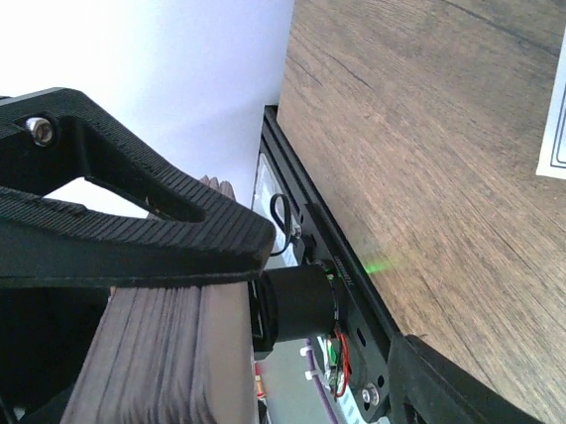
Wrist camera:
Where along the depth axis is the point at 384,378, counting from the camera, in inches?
10.4
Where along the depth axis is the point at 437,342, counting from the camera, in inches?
9.0
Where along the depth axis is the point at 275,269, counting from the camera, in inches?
13.0
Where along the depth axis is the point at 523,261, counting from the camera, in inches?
6.7
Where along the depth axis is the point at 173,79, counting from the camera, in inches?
19.1
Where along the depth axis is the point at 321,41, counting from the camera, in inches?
13.9
